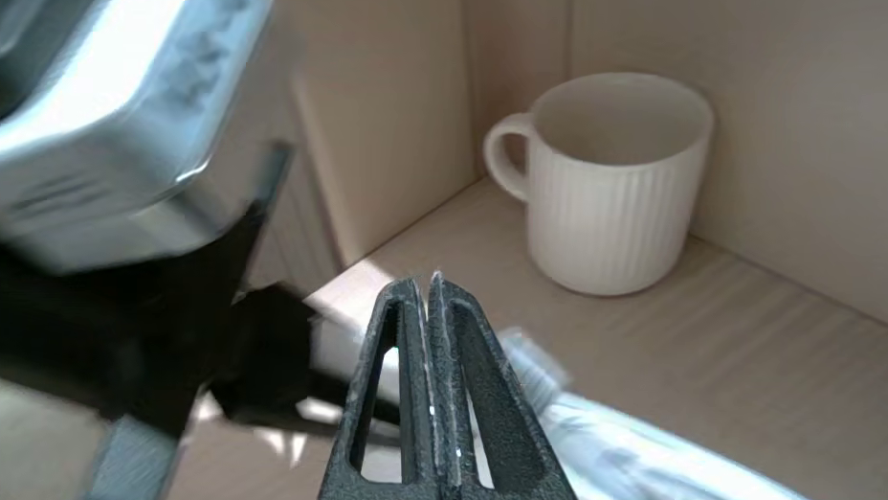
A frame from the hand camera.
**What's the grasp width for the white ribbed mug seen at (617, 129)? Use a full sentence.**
A gripper closing on the white ribbed mug seen at (617, 129) needs an opening of about 10.4 cm.

